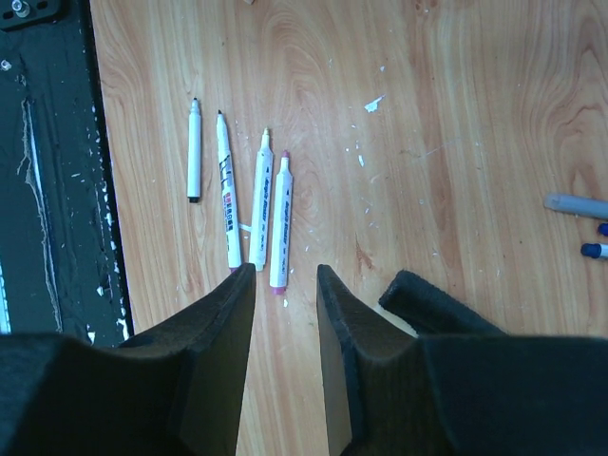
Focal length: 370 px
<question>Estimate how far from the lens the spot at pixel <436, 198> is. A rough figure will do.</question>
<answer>27 cm</answer>
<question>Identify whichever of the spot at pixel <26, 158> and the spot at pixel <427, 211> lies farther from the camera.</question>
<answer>the spot at pixel <26, 158></answer>
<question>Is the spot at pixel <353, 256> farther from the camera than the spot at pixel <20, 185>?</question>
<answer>no</answer>
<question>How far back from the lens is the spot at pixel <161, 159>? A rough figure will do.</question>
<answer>31 cm</answer>
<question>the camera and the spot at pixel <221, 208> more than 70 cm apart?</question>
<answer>no</answer>
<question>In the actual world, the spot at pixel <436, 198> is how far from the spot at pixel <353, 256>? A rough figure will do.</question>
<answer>7 cm</answer>
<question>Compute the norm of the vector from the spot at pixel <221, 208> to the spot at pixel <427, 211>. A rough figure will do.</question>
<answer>16 cm</answer>
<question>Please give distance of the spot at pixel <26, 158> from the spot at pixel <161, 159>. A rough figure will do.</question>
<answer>13 cm</answer>
